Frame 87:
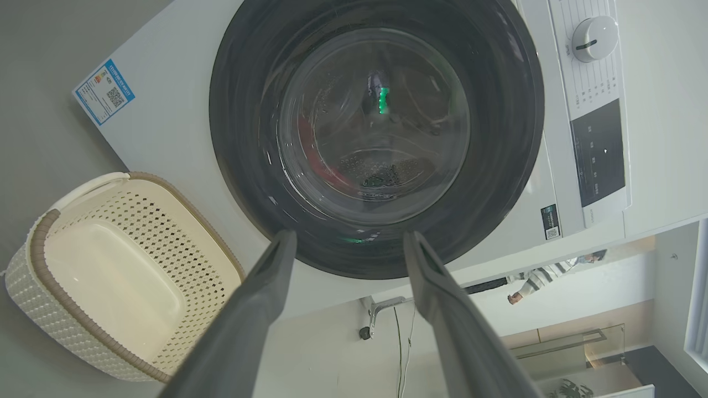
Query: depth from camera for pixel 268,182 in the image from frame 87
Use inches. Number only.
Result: 17.4
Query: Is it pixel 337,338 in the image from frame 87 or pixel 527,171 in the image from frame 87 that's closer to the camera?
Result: pixel 527,171 in the image from frame 87
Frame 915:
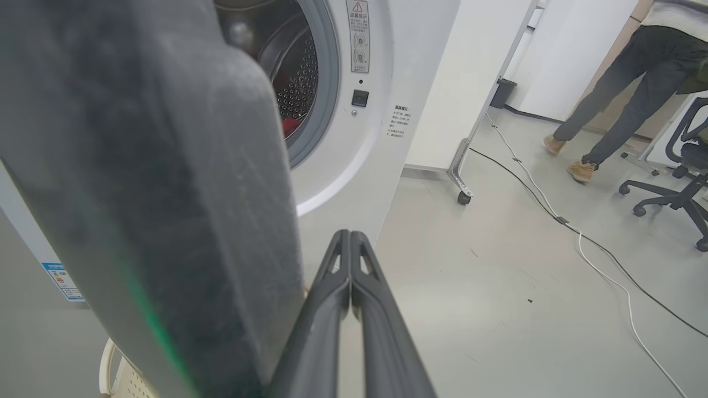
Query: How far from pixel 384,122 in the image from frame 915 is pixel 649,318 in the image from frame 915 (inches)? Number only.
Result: 44.2
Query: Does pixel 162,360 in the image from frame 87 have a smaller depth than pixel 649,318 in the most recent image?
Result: Yes.
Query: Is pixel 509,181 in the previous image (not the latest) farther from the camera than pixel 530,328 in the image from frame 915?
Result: No.
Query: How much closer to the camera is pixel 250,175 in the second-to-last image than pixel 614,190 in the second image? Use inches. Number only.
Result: 52.5
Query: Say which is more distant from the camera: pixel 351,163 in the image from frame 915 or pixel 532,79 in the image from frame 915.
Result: pixel 532,79 in the image from frame 915
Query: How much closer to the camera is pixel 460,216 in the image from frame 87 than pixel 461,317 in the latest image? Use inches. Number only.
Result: 10.4
